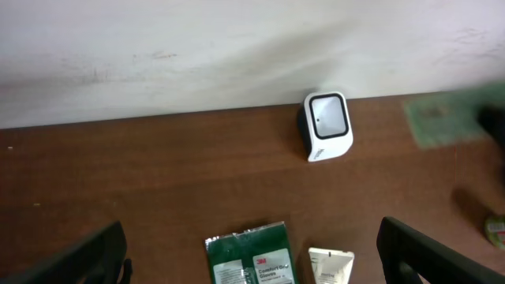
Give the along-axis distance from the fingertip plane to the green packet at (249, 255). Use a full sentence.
The gripper's remaining advance to be level with the green packet at (249, 255) is 0.236 m.
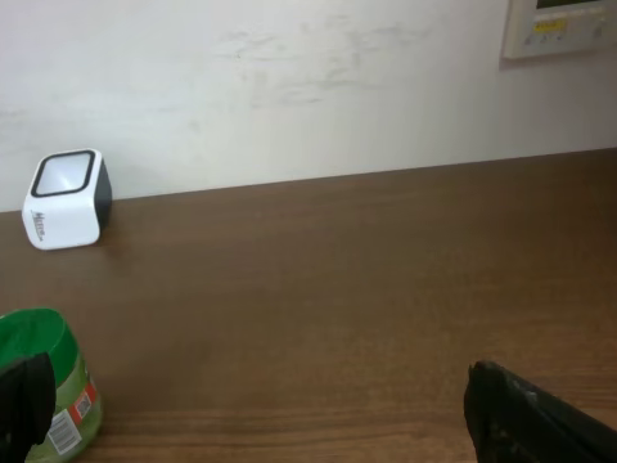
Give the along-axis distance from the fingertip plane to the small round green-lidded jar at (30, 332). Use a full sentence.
The gripper's remaining advance to be level with the small round green-lidded jar at (30, 332) is 0.135 m.
